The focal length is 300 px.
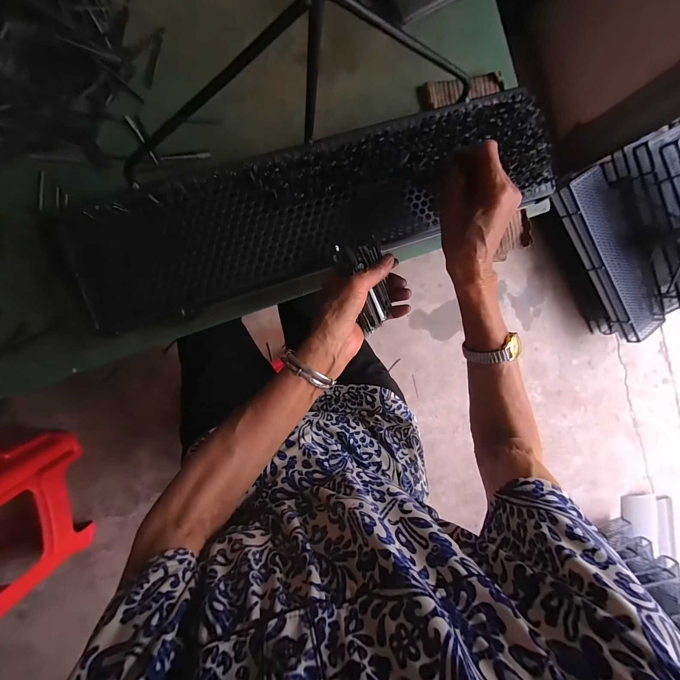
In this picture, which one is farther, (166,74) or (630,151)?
(630,151)

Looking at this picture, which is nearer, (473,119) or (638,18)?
(473,119)

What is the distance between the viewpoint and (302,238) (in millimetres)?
356

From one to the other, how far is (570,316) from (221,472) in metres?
1.440

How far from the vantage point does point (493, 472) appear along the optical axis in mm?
356

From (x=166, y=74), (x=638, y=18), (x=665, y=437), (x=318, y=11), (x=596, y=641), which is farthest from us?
(x=665, y=437)

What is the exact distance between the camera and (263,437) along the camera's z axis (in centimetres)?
28.7

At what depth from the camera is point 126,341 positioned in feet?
1.255

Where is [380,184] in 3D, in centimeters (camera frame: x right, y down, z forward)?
(5.0, -18.9, 36.1)

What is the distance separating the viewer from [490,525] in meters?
0.285

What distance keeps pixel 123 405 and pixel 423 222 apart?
1053 mm

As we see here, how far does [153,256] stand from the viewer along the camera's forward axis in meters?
0.343

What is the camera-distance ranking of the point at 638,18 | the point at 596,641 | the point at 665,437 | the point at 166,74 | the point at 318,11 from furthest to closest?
the point at 665,437 > the point at 638,18 > the point at 166,74 > the point at 318,11 > the point at 596,641

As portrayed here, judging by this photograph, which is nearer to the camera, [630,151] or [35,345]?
[35,345]

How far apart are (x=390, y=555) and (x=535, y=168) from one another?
0.463 meters

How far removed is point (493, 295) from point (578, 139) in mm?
1207

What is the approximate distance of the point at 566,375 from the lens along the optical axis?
4.108 feet

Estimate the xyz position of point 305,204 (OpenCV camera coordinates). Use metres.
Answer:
(-0.041, -0.163, 0.357)

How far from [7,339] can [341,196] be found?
452 mm

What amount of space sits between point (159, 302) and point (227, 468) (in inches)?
8.62

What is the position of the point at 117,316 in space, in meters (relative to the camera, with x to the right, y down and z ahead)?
(-0.266, -0.028, 0.355)

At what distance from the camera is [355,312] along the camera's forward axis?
0.302 meters

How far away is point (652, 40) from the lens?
797mm
